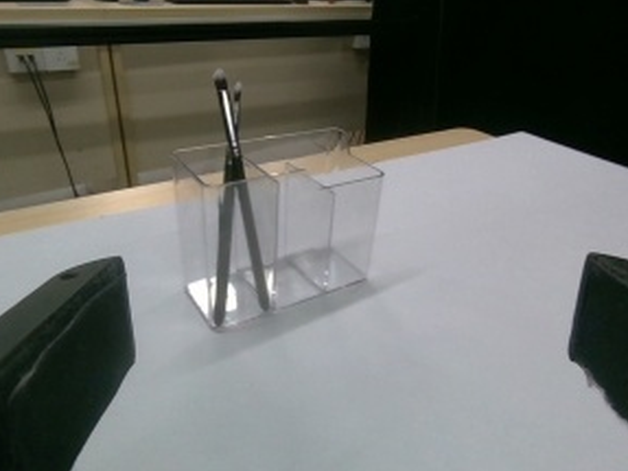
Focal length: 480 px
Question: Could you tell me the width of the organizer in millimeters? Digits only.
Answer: 133

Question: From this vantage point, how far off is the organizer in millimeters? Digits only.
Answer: 286

